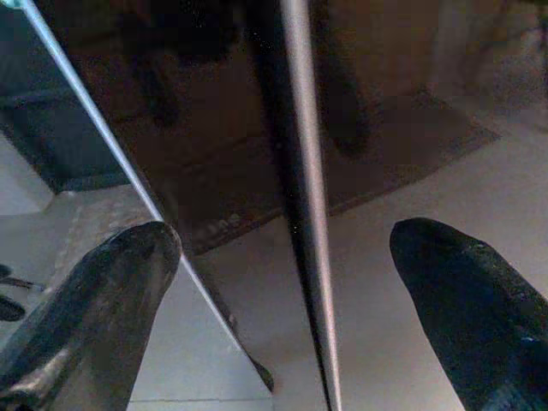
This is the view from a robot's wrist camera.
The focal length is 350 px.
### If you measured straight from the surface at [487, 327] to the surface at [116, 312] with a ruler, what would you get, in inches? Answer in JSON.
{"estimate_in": 2.8}

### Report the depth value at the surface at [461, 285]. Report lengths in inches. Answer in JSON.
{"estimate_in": 2.8}

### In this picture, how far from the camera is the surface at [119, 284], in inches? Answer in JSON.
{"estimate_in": 2.7}

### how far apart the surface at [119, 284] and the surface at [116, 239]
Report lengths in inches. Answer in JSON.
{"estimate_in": 0.5}

